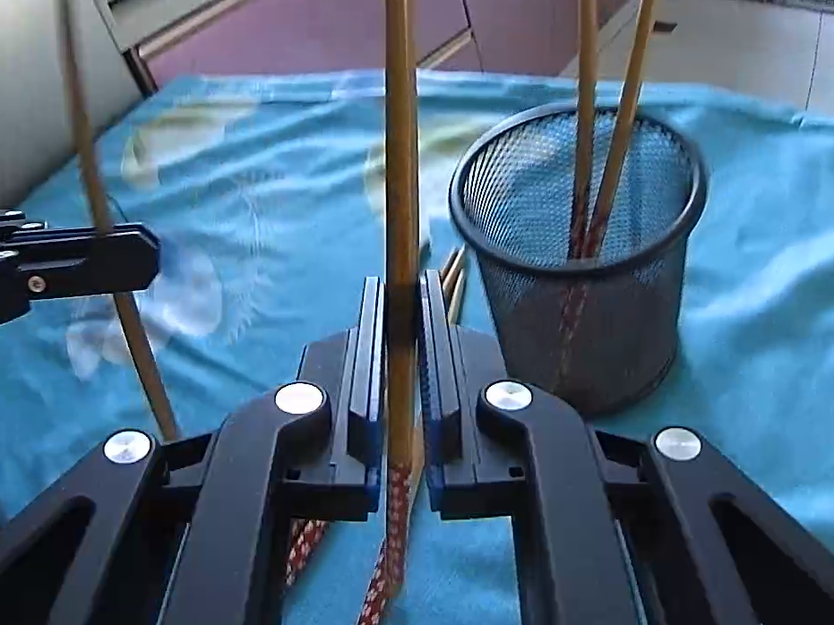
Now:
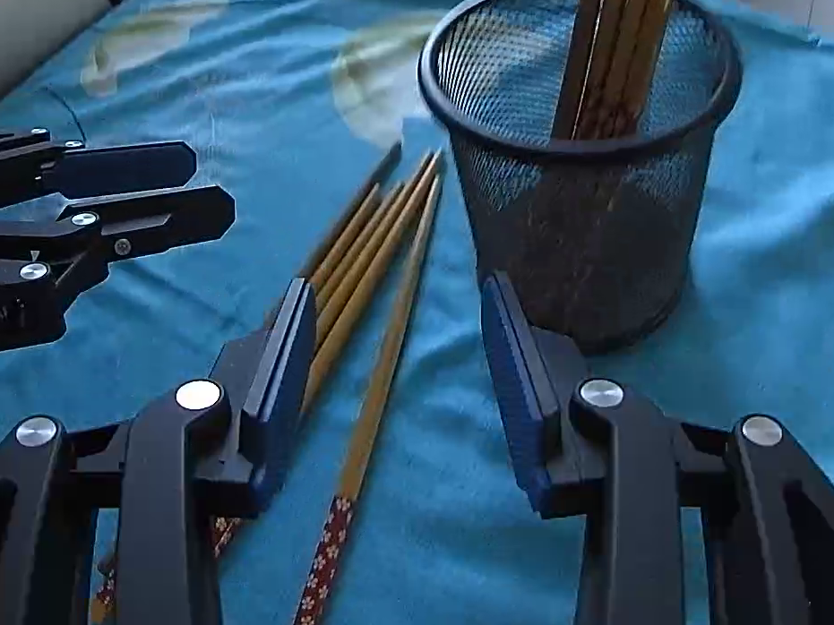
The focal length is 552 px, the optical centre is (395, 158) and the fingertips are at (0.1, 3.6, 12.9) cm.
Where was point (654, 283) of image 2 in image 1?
[641, 356]
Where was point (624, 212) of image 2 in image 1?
[610, 309]
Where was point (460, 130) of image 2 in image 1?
[482, 251]
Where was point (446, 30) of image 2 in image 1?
[468, 163]
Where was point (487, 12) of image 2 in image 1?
[503, 141]
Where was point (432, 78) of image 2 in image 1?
[459, 206]
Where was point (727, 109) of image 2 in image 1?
[696, 219]
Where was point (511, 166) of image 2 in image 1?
[521, 279]
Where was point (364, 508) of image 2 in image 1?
[410, 550]
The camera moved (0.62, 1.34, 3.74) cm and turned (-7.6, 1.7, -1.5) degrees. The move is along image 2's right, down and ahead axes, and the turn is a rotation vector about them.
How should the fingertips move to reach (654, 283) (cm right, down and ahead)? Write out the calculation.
Same point in image 1: (641, 356)
Lens distortion: too large to triangulate
Depth ≈ 15.2 cm
Right of the camera ≈ 7.9 cm
Down from the camera ≈ 3.8 cm
From the fingertips = (right, down, depth) - fingertips = (7.9, 3.8, 15.2) - (0.1, 3.6, 12.9) = (7.8, 0.2, 2.3) cm
If I closed now, would that point be between the fingertips? no
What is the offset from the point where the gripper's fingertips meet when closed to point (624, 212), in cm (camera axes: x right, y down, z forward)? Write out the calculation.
Same point in image 1: (610, 309)
Lens distortion: too large to triangulate
Depth ≈ 12.3 cm
Right of the camera ≈ 5.5 cm
Down from the camera ≈ 1.3 cm
From the fingertips = (right, down, depth) - fingertips = (5.5, 1.3, 12.3) - (0.1, 3.6, 12.9) = (5.4, -2.3, -0.6) cm
If I closed now, would that point be between the fingertips? no
